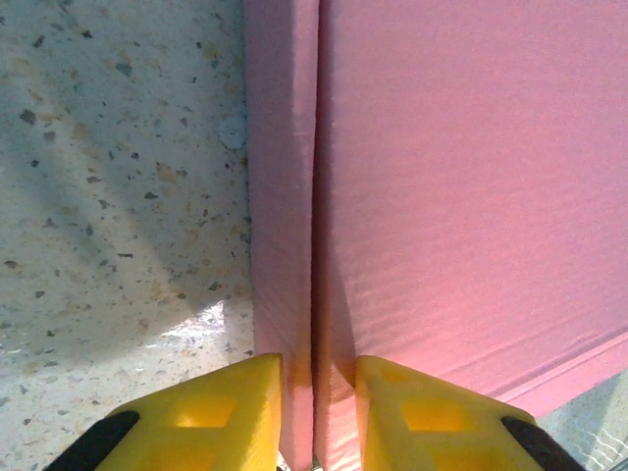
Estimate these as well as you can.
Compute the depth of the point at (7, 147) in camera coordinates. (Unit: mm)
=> 71 mm
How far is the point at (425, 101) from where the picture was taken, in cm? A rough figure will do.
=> 8 cm
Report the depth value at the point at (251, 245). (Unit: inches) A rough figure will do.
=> 4 in
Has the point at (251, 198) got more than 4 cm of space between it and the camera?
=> yes
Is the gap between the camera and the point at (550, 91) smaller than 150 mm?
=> yes
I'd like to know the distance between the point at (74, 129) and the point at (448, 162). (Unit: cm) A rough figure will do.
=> 8 cm
